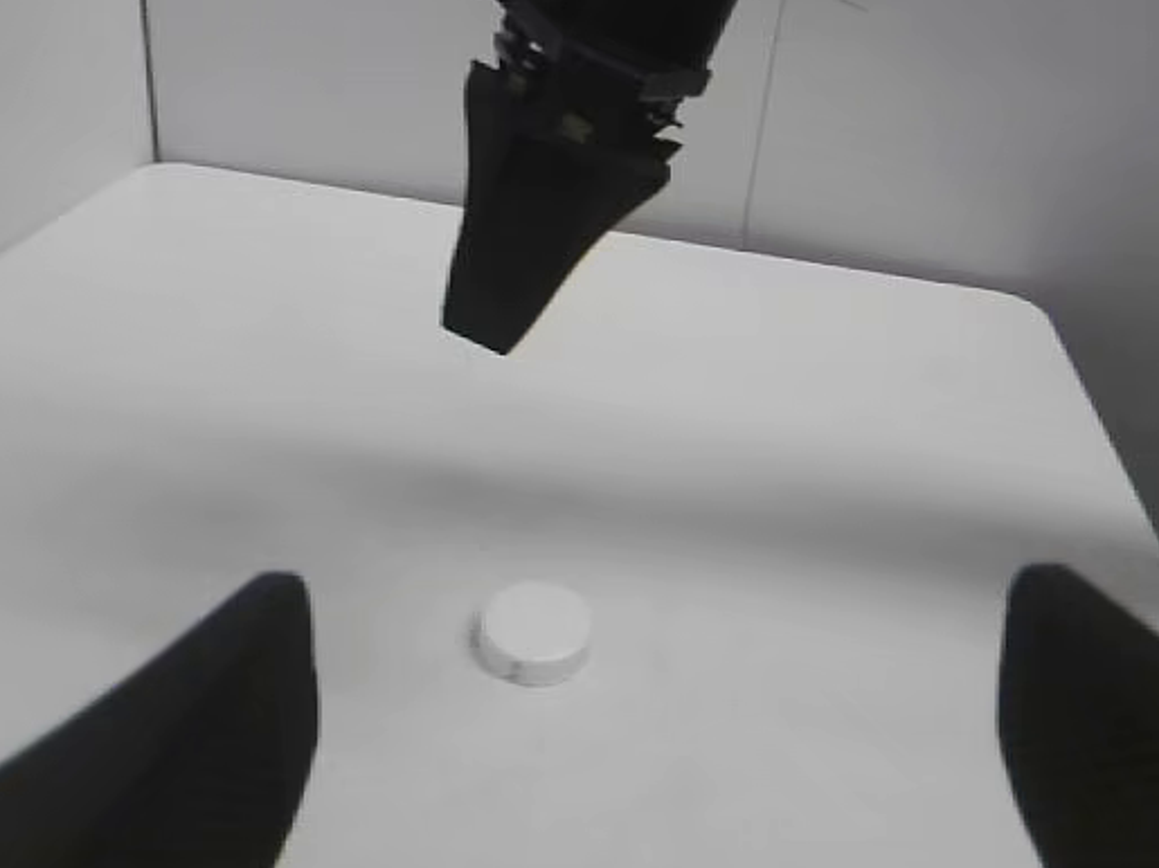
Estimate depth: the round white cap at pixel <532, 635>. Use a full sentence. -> From the lens, the round white cap at pixel <532, 635> is about 374mm away.
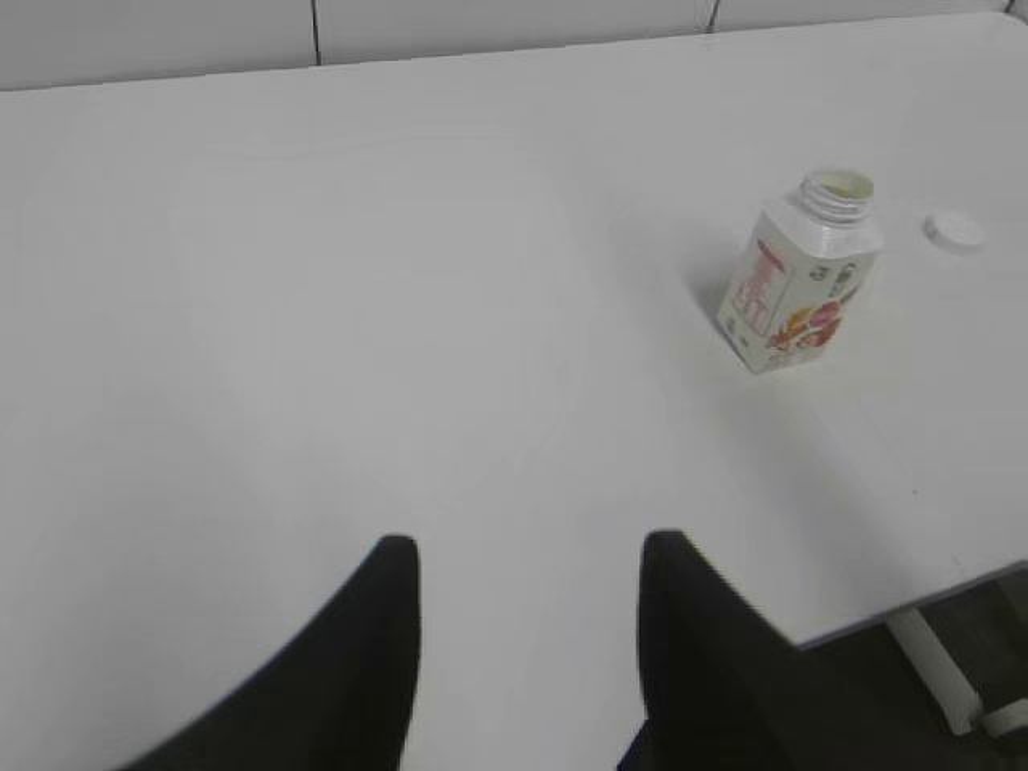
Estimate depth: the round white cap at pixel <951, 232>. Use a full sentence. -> From the lens, the round white cap at pixel <951, 232> is about 611mm away.
